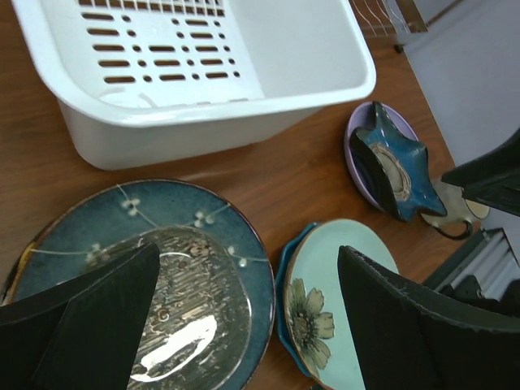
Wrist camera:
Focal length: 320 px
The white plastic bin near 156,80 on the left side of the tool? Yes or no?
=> yes
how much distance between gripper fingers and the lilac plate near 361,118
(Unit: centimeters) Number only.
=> 42.9
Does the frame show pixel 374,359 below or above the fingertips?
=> below
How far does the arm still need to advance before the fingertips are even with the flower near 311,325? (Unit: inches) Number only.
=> 1.9
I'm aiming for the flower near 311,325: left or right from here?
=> right
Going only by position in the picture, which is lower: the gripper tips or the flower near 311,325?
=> the flower near 311,325
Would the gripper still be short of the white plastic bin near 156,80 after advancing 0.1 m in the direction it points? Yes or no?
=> yes
